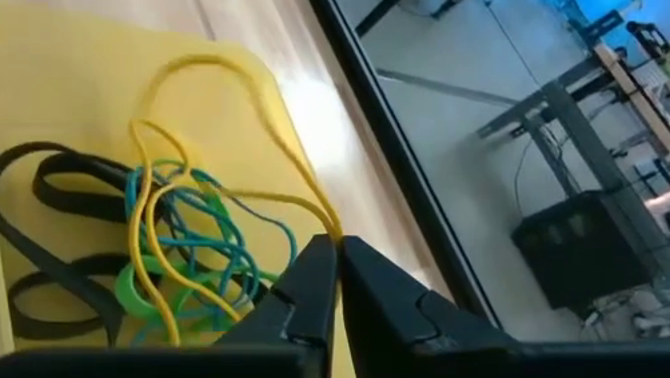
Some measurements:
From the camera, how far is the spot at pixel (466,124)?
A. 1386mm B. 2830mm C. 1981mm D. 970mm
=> B. 2830mm
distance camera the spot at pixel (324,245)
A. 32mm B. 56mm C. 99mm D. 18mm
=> C. 99mm
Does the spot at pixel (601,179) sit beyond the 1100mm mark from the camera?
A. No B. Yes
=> B. Yes
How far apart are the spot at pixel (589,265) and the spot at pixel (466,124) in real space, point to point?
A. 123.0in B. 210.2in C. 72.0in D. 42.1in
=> D. 42.1in
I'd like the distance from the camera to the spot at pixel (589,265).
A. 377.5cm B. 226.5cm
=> B. 226.5cm
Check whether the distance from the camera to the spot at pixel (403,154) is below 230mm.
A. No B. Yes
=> A. No
